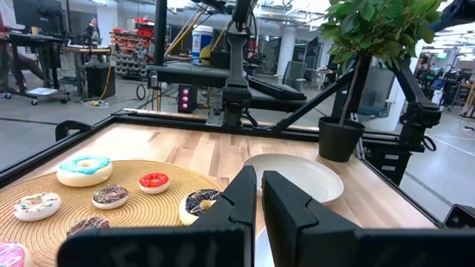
how much left or right till im lined up with the red donut at (x=154, y=182)
[mm]
Left: 166 mm.

hmm, the dark chocolate donut at (x=205, y=193)... left of my hand or right?
Left.

How far is the red donut at (x=154, y=182) beyond where the jaws currently end, along the gripper axis? [mm]
~281 mm.

How far are the tips of the gripper jaws from the pale donut at (x=83, y=171)? [mm]
~424 mm.

From this vantage point, how far off is the dark chocolate donut at (x=205, y=193)? [mm]
~376 mm.

Which vertical adjustment, up or down in the camera picture, aims the jaws straight at the dark chocolate donut at (x=205, y=193)?
Down.

